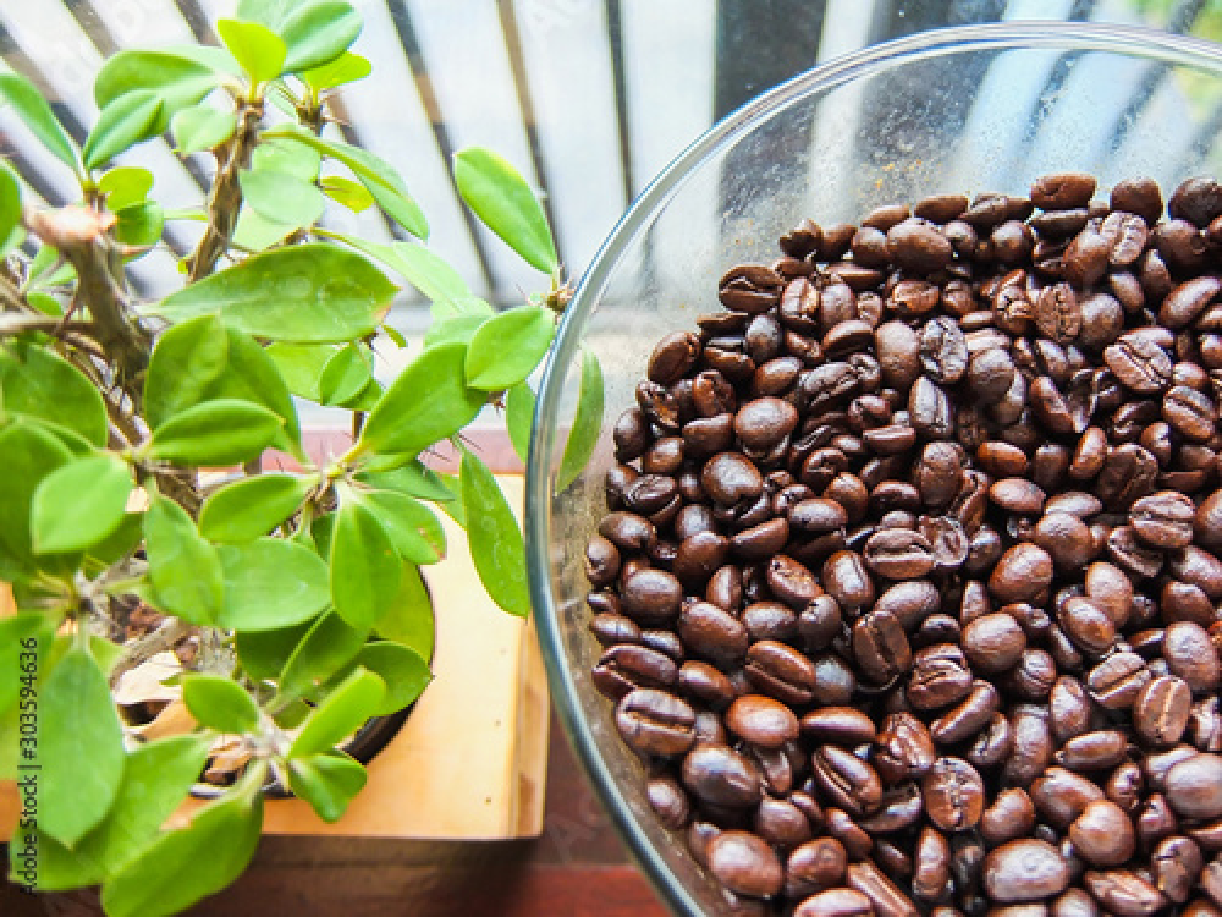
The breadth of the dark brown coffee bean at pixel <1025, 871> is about 0.4 inches.
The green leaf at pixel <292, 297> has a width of 0.5 inches.
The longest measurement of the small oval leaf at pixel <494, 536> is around 1.1 inches.
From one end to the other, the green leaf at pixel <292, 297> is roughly 1.4 inches.
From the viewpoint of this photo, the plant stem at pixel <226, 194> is 8.4 inches away.
